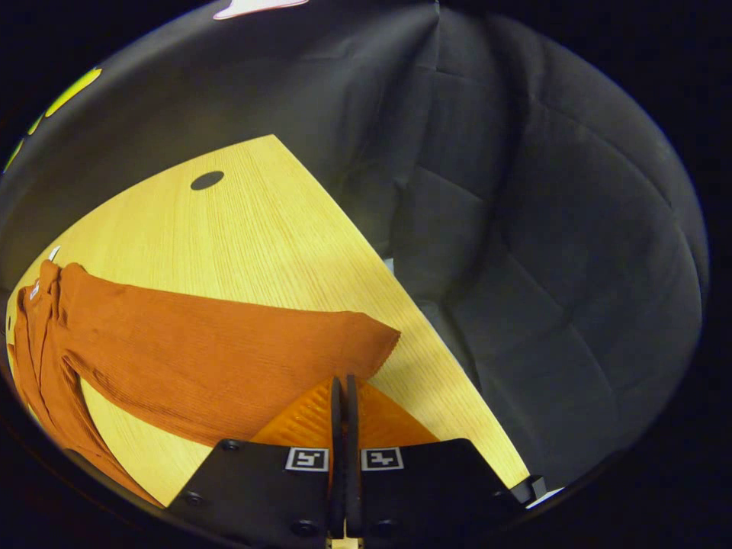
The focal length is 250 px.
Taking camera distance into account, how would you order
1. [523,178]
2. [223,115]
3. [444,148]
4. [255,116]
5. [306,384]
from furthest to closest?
[444,148] → [523,178] → [255,116] → [223,115] → [306,384]

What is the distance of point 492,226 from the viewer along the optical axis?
519 mm

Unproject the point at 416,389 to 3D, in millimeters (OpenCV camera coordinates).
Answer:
(36, 87, 146)

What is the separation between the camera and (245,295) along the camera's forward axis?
6.90 inches

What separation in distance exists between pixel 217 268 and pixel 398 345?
16.7cm

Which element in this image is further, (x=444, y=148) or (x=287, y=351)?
(x=444, y=148)

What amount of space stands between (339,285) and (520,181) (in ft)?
1.523

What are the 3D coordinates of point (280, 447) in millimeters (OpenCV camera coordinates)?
(-28, 69, 61)

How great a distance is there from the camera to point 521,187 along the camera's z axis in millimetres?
405

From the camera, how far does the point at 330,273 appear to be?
0.196 metres

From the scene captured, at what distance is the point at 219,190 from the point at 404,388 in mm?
317

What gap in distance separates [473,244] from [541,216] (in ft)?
0.730

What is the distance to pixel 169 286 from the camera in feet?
0.552

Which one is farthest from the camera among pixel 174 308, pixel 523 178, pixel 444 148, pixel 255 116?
pixel 444 148

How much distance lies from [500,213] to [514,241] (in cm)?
7.9

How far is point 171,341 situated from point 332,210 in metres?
0.209

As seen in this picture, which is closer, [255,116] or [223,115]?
[223,115]

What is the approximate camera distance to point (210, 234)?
0.209 meters

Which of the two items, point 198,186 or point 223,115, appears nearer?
point 198,186

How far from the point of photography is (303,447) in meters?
0.068

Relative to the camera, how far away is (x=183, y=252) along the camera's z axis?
0.627ft

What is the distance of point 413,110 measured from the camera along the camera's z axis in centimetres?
47.4

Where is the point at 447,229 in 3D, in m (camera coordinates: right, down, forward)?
(0.231, -0.144, 0.646)
